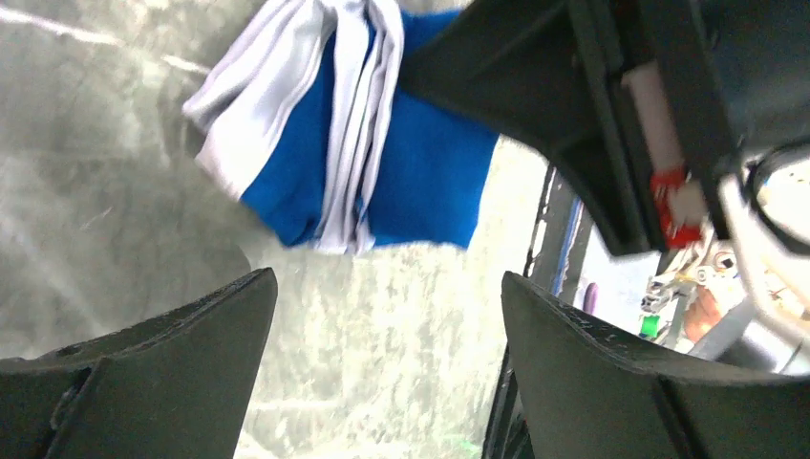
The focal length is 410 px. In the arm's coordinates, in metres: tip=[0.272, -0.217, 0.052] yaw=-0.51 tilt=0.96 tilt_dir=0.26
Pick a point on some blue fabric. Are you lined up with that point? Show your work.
Blue fabric: pixel (436, 152)
Spot straight below the gripper: (320, 253)
Offset right in the image ≈ 0.036 m
Offset up in the image ≈ 0.043 m
Image right, in the arm's axes = (cos(yaw), sin(yaw)) = (cos(-0.51), sin(-0.51)) = (0.873, -0.488)
Image up, in the arm's axes = (-sin(yaw), cos(yaw)) = (0.488, 0.873)
Move = offset right × image right + offset up × image up = 0.036 × (0.873, -0.488) + 0.043 × (0.488, 0.873) = (0.052, 0.020) m
Target = tip + move = (0.272, -0.217) + (0.052, 0.020) = (0.324, -0.197) m
Distance to move = √(0.052² + 0.020²) = 0.056 m
Lined up (within 0.02 m)? 0.056 ≥ 0.02, so no
